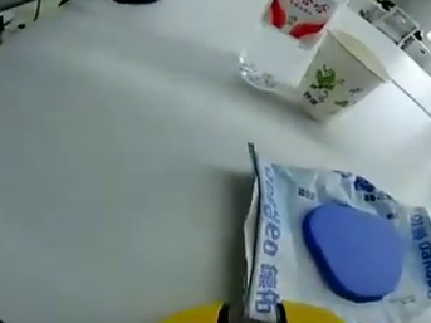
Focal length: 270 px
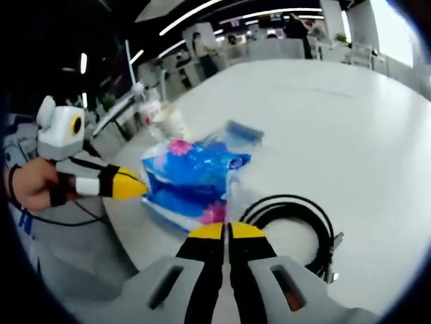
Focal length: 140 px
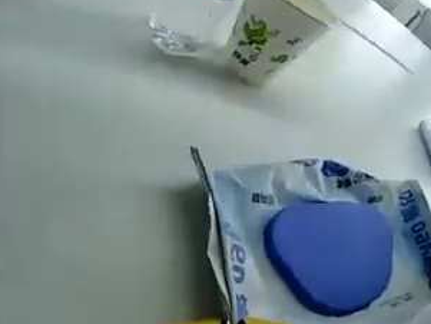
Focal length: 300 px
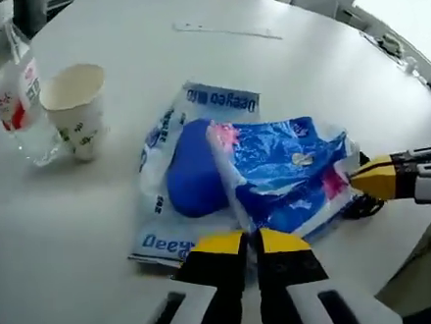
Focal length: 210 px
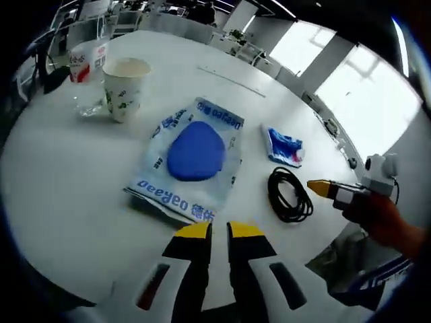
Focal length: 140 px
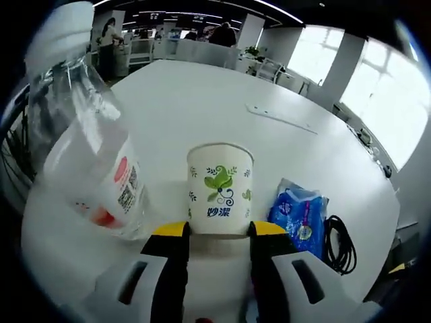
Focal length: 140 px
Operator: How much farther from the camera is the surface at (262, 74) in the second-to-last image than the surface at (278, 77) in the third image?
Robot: 60.4 centimeters
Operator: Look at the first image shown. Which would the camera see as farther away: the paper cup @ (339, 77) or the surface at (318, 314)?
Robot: the paper cup @ (339, 77)
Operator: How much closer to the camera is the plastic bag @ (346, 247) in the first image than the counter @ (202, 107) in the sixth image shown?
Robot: 15.9 centimeters
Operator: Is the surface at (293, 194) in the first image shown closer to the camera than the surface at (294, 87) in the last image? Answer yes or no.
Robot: yes
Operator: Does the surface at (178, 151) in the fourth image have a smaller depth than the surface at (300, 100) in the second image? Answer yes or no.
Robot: yes
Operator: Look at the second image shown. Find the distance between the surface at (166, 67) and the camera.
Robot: about 367.0 centimeters
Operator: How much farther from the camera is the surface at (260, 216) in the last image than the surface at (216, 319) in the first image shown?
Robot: 7.9 centimeters
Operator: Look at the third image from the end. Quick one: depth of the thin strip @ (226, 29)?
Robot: about 43.3 centimeters
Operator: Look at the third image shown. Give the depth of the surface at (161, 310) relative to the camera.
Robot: about 12.5 centimeters
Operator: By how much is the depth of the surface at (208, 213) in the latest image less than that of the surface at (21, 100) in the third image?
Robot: 6.4 centimeters
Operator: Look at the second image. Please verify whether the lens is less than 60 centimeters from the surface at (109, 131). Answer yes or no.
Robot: no
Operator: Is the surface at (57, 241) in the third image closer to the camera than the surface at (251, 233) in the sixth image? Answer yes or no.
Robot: no
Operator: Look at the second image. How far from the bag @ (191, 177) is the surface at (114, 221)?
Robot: about 24.3 centimeters
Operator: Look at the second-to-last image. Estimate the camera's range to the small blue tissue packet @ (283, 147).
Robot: about 31.5 centimeters
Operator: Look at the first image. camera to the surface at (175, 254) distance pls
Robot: about 13.5 centimeters
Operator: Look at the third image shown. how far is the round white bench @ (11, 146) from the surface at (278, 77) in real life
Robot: about 22.5 centimeters
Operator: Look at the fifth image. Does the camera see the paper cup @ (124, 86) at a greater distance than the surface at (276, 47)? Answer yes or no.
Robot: no
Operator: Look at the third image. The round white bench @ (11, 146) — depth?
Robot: about 13.6 centimeters
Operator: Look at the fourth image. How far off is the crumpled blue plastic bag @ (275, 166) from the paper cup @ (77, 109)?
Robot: about 16.0 centimeters
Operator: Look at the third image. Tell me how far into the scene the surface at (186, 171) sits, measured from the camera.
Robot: about 17.3 centimeters
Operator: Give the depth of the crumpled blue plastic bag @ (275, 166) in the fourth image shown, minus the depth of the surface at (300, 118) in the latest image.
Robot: -32.5 centimeters
